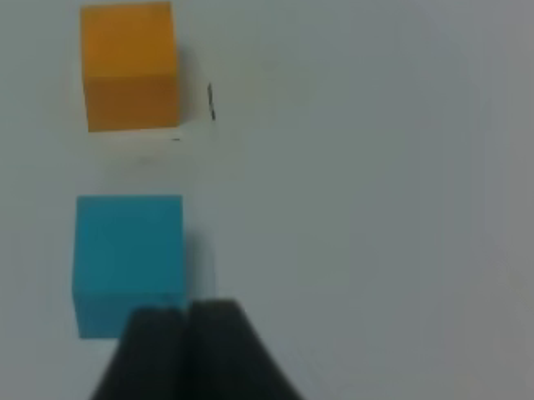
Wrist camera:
Question: Are the gripper fingertips closer than 3.9 inches to the blue block located at [128, 234]? Yes or no?
Answer: no

Question: Say how far the tool tip is from the orange block located at [131, 87]. Measure in inches. Digits only.
Answer: 11.5

